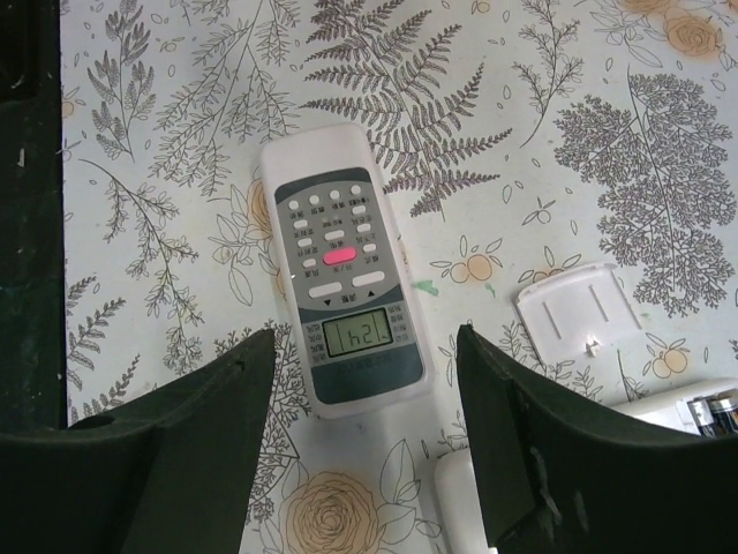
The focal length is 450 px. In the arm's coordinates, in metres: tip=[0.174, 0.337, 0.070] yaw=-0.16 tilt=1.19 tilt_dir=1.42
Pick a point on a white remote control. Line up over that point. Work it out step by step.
White remote control: pixel (362, 337)
Where the gripper would land: (368, 358)
Gap right in the image: about -0.003 m
Gap up in the image: about 0.009 m
Image right, in the arm's axes = (cos(yaw), sin(yaw)) = (cos(-0.16), sin(-0.16)) = (0.987, -0.159)
Image up, in the arm's axes = (-sin(yaw), cos(yaw)) = (0.159, 0.987)
Move = gap right * image right + gap up * image up = -0.003 * (0.987, -0.159) + 0.009 * (0.159, 0.987) = (-0.002, 0.009) m
New position = tip + move = (0.174, 0.337) + (-0.002, 0.009) = (0.172, 0.346) m
Length of the move = sqrt((-0.002)^2 + 0.009^2) = 0.009 m
Lined up already (within 0.02 m)? 0.009 < 0.02, so yes
